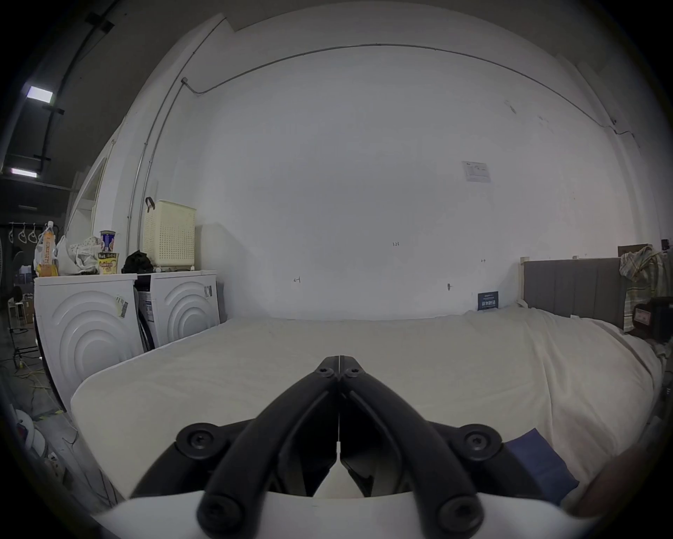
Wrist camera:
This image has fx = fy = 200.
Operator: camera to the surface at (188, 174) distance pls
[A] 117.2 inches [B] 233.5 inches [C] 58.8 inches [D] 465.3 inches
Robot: C
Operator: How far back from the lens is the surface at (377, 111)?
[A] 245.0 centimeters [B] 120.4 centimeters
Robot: B
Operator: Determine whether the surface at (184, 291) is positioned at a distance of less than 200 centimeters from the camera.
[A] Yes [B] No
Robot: A
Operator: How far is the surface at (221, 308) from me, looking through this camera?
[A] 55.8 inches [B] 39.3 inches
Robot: A
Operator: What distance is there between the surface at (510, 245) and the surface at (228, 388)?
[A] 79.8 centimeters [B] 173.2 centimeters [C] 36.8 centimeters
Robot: B
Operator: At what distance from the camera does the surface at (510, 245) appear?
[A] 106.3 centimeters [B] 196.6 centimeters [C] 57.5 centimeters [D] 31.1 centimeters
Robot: A
